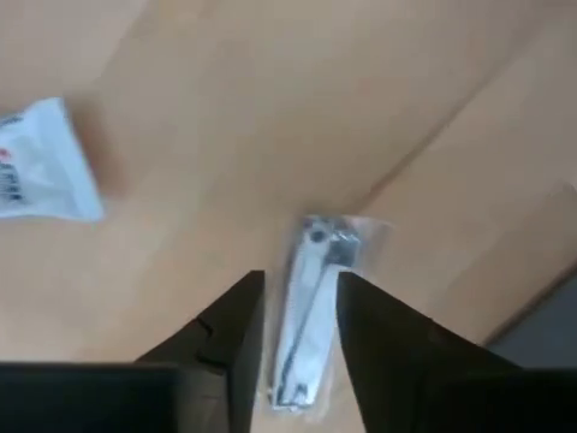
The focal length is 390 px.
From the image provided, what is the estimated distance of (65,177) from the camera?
11.1cm

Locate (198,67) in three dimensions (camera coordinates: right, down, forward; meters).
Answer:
(-0.027, -0.045, 0.116)

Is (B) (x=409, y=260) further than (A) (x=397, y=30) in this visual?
Yes

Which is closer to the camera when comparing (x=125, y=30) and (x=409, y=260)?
(x=125, y=30)

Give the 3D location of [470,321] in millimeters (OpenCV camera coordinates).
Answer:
(71, 41, 154)

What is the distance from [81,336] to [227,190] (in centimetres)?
8.2

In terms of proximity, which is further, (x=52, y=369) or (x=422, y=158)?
(x=422, y=158)

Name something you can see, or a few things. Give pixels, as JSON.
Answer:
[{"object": "clear wrap", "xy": [313, 307]}]

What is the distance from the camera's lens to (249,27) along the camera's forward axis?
0.372ft

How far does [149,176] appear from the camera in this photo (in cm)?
12.6

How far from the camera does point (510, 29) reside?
11.9 centimetres

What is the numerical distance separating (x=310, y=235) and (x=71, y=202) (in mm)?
76

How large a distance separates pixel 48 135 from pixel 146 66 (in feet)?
0.113

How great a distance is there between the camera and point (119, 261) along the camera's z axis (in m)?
0.135

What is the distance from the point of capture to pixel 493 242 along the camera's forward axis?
0.469 ft

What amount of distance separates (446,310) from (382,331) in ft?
0.294

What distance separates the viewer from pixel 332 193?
0.132 meters

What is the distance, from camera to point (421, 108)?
0.125 m
